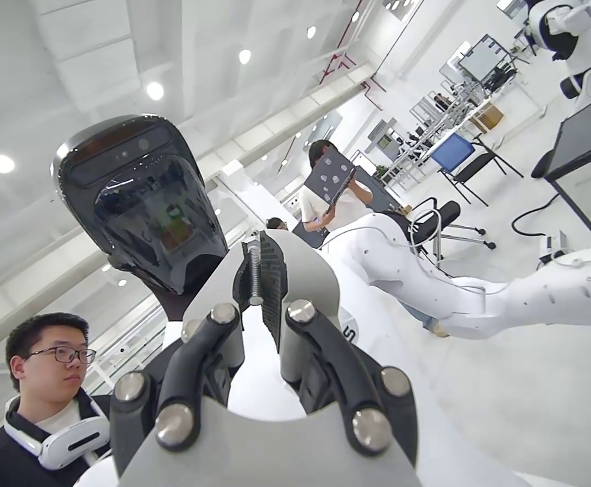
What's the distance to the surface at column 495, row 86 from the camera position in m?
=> 4.22 meters
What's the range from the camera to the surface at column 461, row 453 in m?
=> 0.31 meters
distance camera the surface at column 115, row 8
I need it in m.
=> 2.41 meters
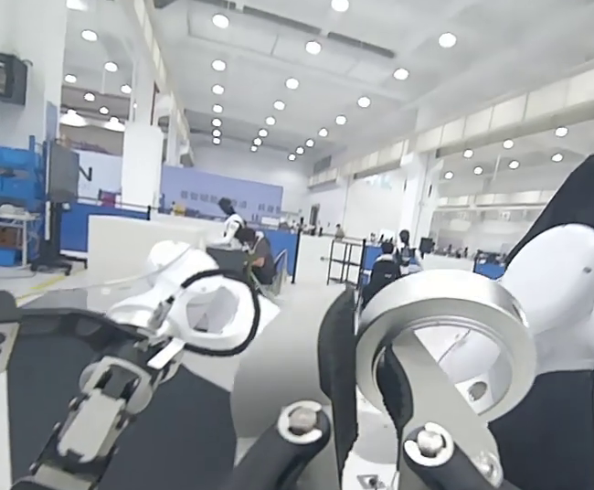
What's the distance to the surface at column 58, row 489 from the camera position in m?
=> 0.33 meters
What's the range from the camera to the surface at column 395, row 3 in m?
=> 6.10 meters
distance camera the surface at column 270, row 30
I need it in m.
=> 7.51 meters
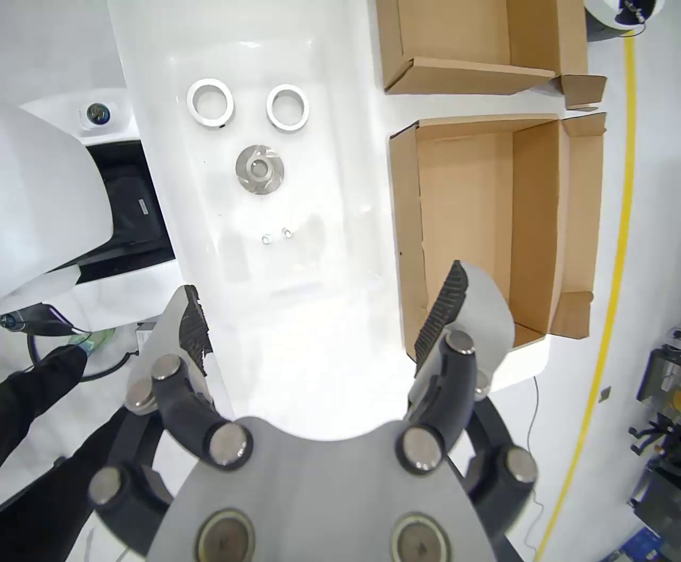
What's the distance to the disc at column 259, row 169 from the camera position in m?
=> 0.29 meters
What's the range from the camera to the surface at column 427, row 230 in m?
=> 0.37 meters
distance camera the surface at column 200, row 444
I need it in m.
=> 0.06 meters
